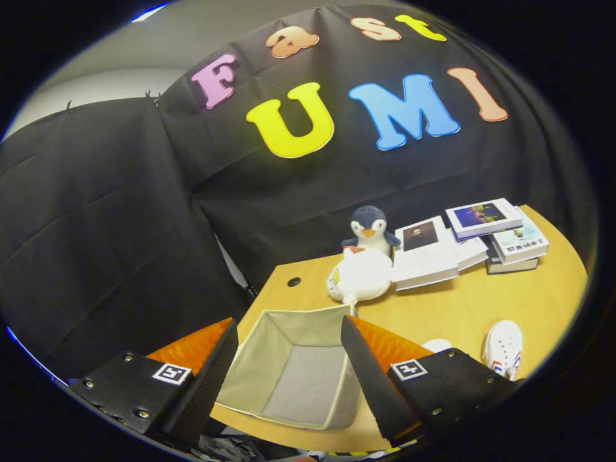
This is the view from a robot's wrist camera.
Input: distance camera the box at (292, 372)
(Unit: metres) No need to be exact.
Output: 0.36
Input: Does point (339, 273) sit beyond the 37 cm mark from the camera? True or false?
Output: True
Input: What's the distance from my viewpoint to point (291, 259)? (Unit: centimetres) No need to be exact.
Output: 96
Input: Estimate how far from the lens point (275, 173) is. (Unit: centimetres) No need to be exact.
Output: 79
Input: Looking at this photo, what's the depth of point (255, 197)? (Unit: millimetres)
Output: 863
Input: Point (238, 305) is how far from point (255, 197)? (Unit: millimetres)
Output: 623
